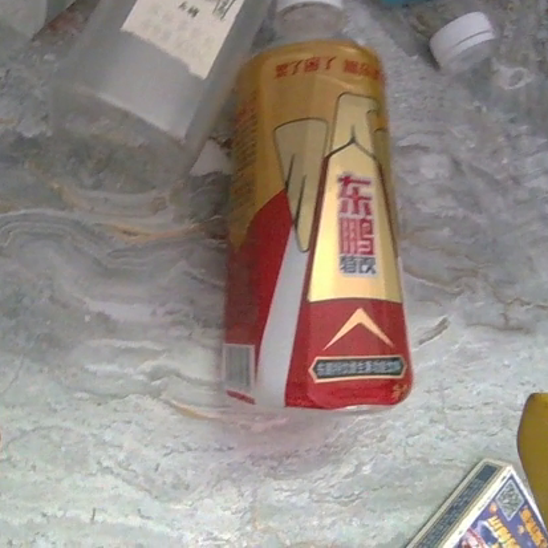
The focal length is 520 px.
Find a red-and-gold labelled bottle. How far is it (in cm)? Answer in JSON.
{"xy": [316, 323], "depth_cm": 17.7}
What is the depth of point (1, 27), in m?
0.21
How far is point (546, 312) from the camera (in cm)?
30.8
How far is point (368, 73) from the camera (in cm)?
20.4
